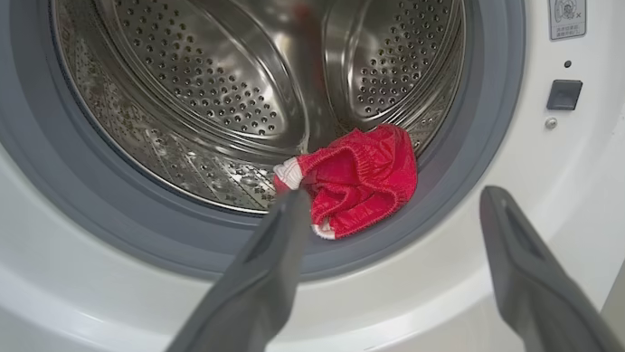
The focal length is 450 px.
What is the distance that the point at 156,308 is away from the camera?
38.3 cm

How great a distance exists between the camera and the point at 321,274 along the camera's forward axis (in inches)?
14.55

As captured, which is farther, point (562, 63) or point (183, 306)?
point (183, 306)

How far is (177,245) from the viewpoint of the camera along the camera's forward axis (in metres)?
0.35

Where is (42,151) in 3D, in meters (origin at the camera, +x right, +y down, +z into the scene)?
(-0.165, -0.016, 0.303)

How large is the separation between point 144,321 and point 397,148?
9.53 inches

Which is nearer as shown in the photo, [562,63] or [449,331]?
[562,63]

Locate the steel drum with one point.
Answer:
[221,39]

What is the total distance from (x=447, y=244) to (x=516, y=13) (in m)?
0.19

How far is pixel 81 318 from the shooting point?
37.6 centimetres

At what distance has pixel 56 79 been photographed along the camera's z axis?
323mm

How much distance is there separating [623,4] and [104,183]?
370 millimetres

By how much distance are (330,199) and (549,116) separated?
18.6 centimetres

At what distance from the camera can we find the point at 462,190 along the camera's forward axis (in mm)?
327

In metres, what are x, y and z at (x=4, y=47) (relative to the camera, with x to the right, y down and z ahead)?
(-0.168, -0.071, 0.266)

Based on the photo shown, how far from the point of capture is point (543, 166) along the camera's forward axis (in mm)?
317

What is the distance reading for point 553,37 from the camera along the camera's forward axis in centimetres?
26.1
